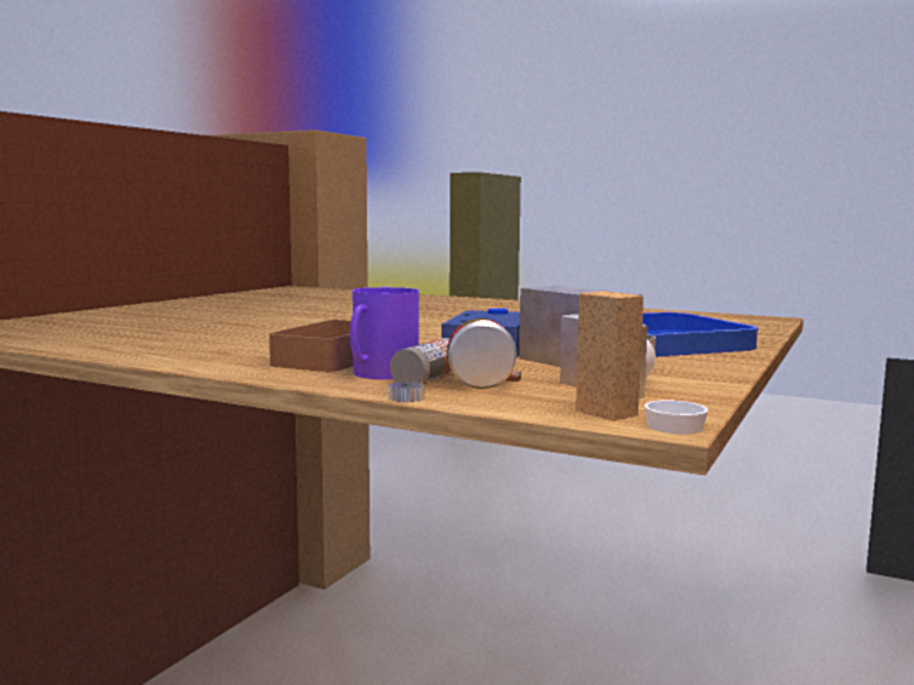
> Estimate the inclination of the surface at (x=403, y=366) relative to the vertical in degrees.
0
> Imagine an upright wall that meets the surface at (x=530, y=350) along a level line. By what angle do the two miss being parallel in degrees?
0
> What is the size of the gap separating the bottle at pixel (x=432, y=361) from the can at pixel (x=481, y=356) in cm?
0.9
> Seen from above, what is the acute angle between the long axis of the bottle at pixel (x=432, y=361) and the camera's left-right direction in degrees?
62
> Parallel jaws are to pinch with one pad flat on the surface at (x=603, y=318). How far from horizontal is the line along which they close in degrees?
0
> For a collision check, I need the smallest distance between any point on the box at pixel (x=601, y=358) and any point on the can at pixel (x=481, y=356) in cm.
12.1
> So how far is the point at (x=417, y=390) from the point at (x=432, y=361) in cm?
8.0
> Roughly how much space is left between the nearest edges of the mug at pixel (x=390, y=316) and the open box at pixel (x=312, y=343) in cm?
2.2
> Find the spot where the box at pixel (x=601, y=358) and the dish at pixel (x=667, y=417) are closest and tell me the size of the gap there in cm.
2.1
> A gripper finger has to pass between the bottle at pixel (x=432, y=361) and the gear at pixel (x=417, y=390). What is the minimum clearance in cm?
2.5
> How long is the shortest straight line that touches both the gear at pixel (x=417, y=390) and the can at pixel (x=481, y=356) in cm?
5.2
